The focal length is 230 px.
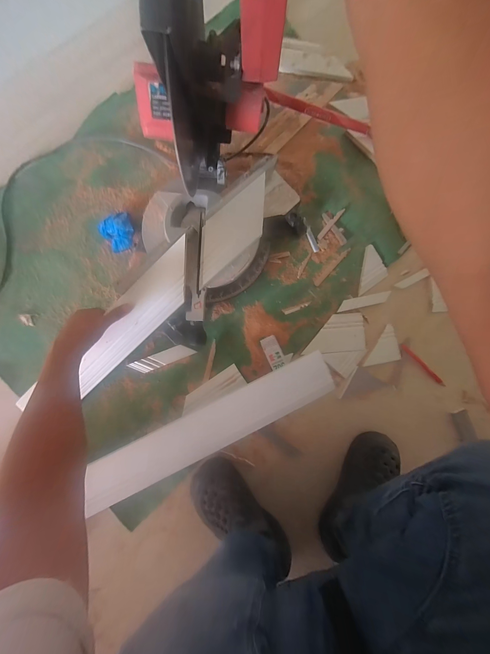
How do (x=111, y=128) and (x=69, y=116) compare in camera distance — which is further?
(x=69, y=116)

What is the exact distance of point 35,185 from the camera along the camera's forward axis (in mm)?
572

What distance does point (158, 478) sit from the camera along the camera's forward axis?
498 millimetres

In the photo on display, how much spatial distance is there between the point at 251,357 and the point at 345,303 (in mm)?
285

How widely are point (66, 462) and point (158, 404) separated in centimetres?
28.5

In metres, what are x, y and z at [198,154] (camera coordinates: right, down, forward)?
(-0.086, -0.321, 0.432)

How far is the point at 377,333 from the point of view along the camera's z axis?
23.72 inches

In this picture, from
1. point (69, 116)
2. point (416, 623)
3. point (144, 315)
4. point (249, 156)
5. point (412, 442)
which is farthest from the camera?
point (69, 116)

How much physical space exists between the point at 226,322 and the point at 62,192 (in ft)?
1.694

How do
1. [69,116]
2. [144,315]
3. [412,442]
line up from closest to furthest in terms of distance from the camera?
1. [144,315]
2. [412,442]
3. [69,116]

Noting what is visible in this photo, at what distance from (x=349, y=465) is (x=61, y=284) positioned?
32.64 inches

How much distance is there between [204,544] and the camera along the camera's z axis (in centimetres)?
59.6

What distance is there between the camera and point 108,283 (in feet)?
1.904

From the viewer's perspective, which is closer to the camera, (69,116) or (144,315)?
(144,315)

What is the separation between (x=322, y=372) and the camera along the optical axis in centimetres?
50.5

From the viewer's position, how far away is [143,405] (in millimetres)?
567

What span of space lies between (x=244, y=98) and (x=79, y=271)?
0.522 metres

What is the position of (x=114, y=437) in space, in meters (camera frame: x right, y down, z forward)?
(-0.308, 0.262, 0.549)

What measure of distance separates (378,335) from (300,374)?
25.2 centimetres

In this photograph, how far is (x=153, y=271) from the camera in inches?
18.57

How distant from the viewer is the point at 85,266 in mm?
579

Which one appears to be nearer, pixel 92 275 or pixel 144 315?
pixel 144 315

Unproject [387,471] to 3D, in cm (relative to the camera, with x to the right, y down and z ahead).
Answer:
(32.1, 32.7, 52.3)
